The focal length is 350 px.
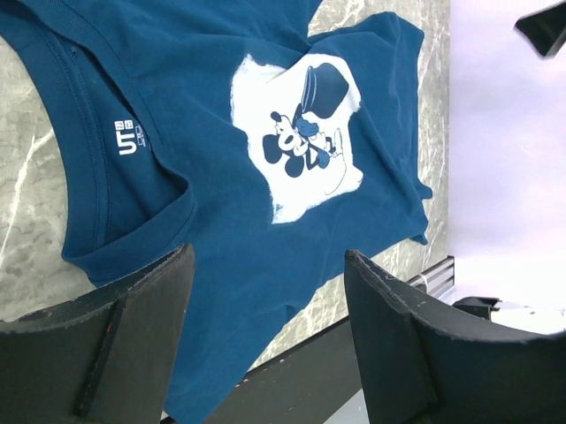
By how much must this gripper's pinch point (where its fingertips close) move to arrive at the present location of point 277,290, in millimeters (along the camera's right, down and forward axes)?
(1, 57, 193)

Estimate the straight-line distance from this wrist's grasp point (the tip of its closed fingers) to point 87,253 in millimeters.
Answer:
142

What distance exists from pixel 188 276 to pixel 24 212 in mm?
137

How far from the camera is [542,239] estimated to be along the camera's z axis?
685 millimetres

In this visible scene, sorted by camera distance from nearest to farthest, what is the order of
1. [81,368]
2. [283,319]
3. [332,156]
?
[81,368]
[283,319]
[332,156]

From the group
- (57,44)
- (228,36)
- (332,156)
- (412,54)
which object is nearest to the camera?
(57,44)

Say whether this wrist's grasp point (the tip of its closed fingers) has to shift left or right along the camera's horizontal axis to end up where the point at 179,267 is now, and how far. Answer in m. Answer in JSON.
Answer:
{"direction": "left", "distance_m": 0.032}

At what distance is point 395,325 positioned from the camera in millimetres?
82

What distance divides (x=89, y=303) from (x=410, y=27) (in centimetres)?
63.4

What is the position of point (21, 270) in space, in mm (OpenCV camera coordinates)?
(-157, 34, 207)

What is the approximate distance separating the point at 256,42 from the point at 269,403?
0.365 m

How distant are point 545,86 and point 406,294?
0.775 meters

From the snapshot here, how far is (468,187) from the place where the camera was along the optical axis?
760mm

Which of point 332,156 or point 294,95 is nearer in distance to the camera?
point 294,95

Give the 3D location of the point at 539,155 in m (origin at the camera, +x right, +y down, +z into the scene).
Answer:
(0.505, -0.116, 0.669)

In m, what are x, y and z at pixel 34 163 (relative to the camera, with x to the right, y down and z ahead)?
(-0.151, -0.031, 0.209)

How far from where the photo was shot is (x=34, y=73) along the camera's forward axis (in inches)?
8.02

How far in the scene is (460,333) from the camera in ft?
0.208

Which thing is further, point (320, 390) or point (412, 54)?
point (412, 54)

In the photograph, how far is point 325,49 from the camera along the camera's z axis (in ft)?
1.252

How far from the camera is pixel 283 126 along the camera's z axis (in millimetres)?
356

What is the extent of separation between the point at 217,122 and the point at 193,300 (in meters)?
0.147

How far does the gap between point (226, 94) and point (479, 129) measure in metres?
0.641

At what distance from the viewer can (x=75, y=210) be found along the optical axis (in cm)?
22.3

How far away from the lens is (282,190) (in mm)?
354

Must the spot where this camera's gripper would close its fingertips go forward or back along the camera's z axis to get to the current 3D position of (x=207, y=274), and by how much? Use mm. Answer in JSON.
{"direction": "forward", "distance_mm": 131}

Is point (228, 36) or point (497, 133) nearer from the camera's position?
point (228, 36)
